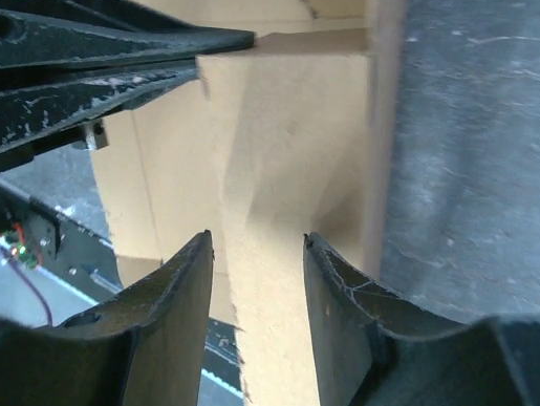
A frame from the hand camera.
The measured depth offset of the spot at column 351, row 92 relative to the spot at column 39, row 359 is 8 cm.
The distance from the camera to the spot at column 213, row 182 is 39 cm.
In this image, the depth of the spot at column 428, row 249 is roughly 33 cm.
